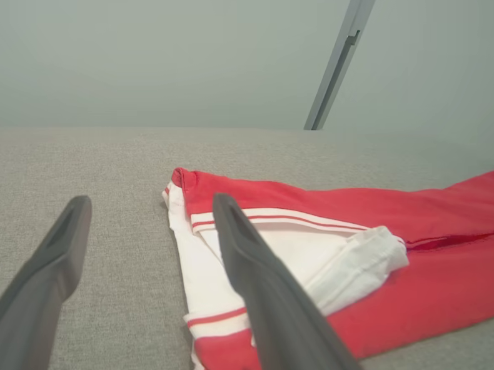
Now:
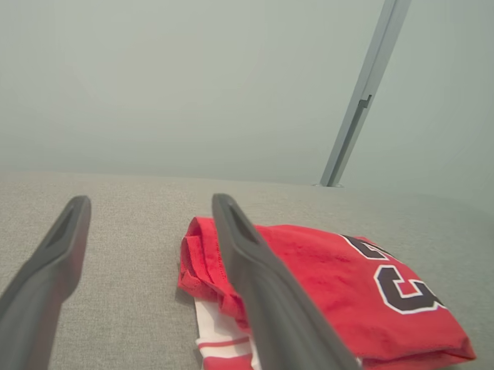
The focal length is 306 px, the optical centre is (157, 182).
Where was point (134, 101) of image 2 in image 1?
[100, 43]
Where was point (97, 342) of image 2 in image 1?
[58, 330]
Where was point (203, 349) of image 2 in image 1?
[193, 328]
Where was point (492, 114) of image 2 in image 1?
[479, 50]
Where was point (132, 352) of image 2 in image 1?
[104, 338]
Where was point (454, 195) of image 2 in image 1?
[435, 137]
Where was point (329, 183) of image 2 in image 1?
[313, 129]
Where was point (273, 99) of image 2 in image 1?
[256, 36]
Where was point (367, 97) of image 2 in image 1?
[355, 32]
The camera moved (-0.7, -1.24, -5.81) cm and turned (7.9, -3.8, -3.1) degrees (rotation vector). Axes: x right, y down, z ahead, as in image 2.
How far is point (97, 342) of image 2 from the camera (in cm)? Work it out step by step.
In image 1: (58, 330)
Lens distortion: small
Corrected for the turn = (58, 330) rotated by (-7.9, 3.8, 3.1) degrees = (64, 377)
Disparity in y = 377 - 342 = 35 px
Pixels from centre = 377 - 182 = 195 px
Depth = (focal length * move down - pixels from centre * move ahead) / disparity = (306 * (-1.24) - 195 * (-5.81)) / 35 = (-379.44 - (-1132.95)) / 35 = 753.51 / 35 = 21.5 cm
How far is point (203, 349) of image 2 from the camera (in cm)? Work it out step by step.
In image 1: (193, 328)
Lens distortion: small
Corrected for the turn = (193, 328) rotated by (-7.9, 3.8, 3.1) degrees = (208, 388)
Disparity in y = 388 - 349 = 39 px
Pixels from centre = 388 - 182 = 206 px
Depth = (focal length * move down - pixels from centre * move ahead) / disparity = (306 * (-1.24) - 206 * (-5.81)) / 39 = (-379.44 - (-1196.86)) / 39 = 817.42 / 39 = 21.0 cm
